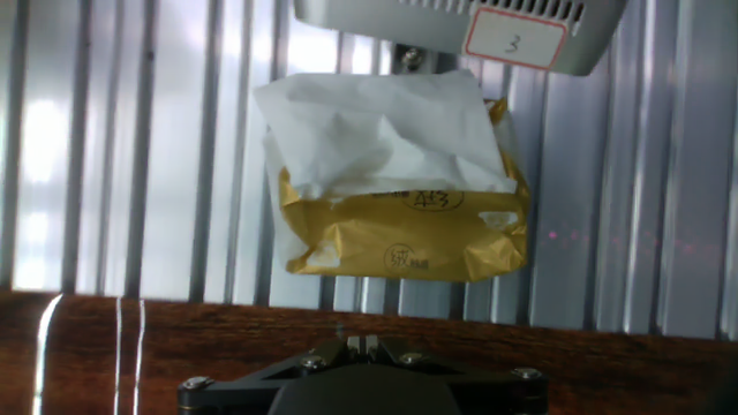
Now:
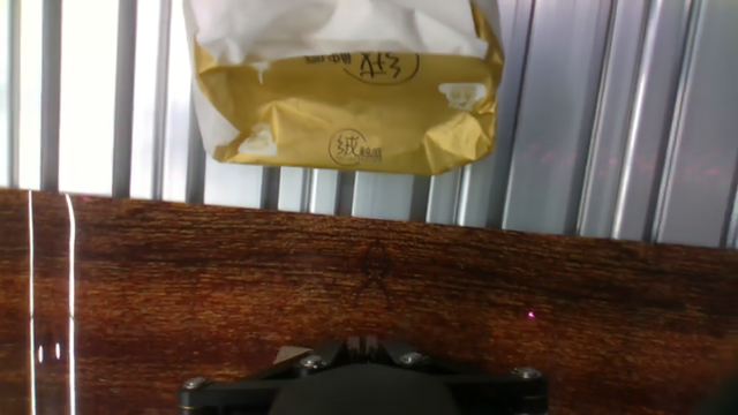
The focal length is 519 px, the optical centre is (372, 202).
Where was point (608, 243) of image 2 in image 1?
[620, 337]
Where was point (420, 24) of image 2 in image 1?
[461, 167]
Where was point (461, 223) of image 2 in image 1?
[494, 321]
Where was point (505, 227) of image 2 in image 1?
[533, 325]
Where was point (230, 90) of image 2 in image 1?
[305, 217]
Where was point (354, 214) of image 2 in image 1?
[401, 314]
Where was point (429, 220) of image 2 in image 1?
[466, 319]
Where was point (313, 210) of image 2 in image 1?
[364, 311]
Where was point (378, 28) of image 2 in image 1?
[429, 169]
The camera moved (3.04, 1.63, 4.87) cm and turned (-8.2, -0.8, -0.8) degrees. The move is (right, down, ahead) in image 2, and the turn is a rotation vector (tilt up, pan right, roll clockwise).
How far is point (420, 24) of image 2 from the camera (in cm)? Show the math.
Match in image 1: (461, 167)
Lens distortion: small
Corrected for the turn = (461, 167) rotated by (8.2, 0.8, 0.8) degrees = (471, 92)
Shift in y = 92 − 24 = 68 px
Pixels from centre = 92 − 202 = -110 px
Depth = (focal length × move down − pixels from centre × move ahead) ÷ shift = (519 × 1.63 − (-110) × 4.87) ÷ 68 = (845.97 − (-535.7)) ÷ 68 = 1381.67 ÷ 68 = 20.3 cm
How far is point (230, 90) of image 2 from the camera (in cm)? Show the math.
Match in image 1: (305, 217)
Lens distortion: small
Corrected for the turn = (305, 217) rotated by (8.2, 0.8, 0.8) degrees = (312, 142)
Shift in x = 312 − 230 = 82 px
Pixels from centre = 312 − 372 = -60 px
Depth = (focal length × move right − pixels from centre × move ahead) ÷ shift = (519 × 3.04 − (-60) × 4.87) ÷ 82 = (1577.76 − (-292.2)) ÷ 82 = 1869.96 ÷ 82 = 22.8 cm
